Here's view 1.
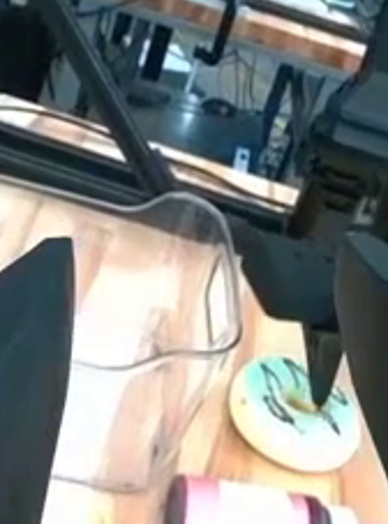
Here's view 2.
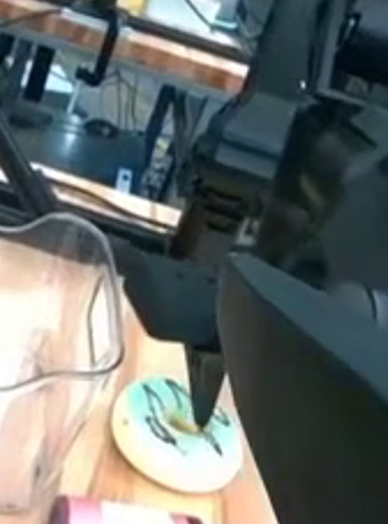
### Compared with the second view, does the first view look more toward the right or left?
left

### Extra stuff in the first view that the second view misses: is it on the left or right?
left

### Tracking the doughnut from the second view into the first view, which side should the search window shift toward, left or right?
right

